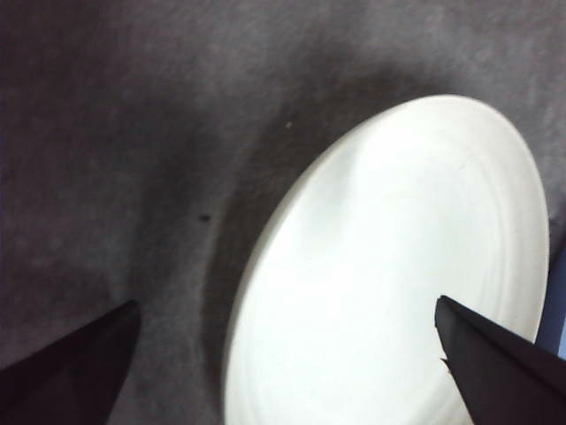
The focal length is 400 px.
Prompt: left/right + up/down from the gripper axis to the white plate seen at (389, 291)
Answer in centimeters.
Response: right: 4.9 centimetres, down: 3.6 centimetres

